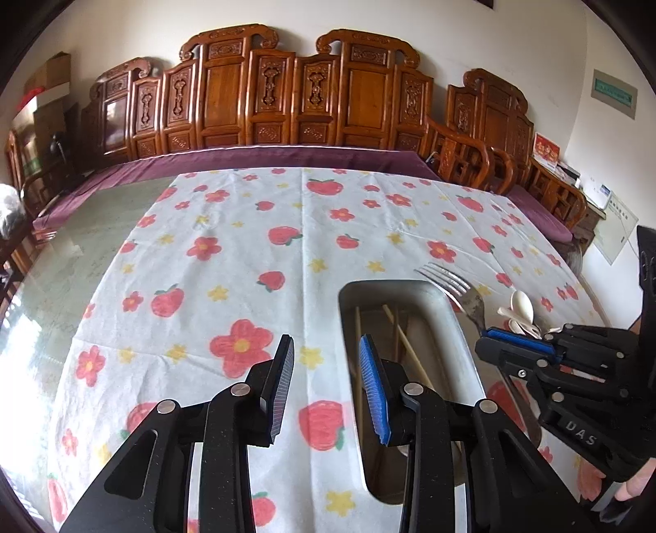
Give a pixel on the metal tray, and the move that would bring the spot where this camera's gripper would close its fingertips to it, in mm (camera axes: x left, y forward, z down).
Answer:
(456, 330), offset (-129, 95, 17)

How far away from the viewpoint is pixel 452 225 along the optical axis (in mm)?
464

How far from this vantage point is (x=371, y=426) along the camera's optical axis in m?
0.201

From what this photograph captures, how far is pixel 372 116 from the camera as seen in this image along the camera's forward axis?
103.0 cm

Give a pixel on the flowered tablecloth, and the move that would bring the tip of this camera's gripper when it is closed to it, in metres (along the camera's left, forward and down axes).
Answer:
(246,254), offset (0.115, 0.217, -0.069)

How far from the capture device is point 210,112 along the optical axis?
37.09 inches

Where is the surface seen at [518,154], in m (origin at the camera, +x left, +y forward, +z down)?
(-1.204, 1.108, -0.785)

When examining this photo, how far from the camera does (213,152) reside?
972mm

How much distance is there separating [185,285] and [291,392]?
0.198 metres

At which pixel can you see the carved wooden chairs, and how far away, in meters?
[287, 94], 0.945 meters

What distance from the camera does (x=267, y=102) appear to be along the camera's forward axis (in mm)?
957

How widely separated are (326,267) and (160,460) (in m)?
0.309

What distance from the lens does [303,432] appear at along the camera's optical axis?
19.4 cm

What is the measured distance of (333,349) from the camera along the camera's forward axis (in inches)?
10.15

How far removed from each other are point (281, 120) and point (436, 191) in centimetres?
84.8

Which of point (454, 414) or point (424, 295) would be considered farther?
point (424, 295)

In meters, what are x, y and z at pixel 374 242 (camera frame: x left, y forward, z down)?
(-0.074, 0.392, -0.058)

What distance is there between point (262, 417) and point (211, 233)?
1.205ft

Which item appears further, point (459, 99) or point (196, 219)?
point (459, 99)
